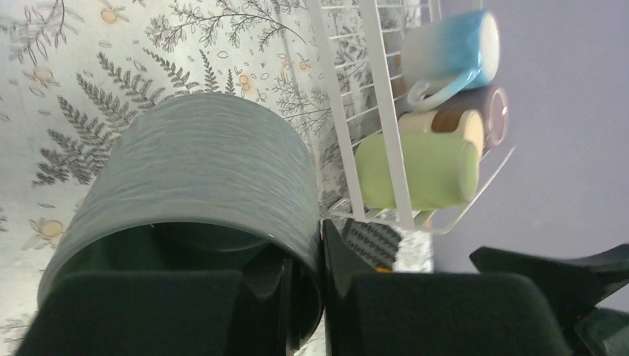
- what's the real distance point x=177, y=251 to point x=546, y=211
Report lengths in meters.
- 0.591 m.
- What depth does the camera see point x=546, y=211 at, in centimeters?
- 53.1 cm.
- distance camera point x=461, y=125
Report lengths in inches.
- 13.2 in.
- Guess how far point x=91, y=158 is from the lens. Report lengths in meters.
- 0.204 m.
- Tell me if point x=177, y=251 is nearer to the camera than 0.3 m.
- Yep.
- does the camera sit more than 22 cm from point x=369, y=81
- Yep.
